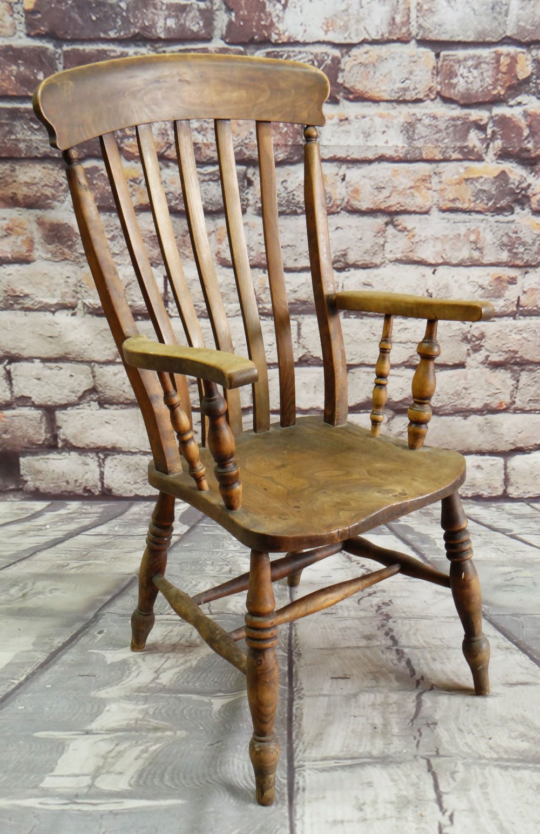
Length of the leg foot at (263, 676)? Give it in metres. Around 0.4 m.
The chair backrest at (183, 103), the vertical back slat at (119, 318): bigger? The chair backrest.
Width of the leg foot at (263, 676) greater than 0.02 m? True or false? True.
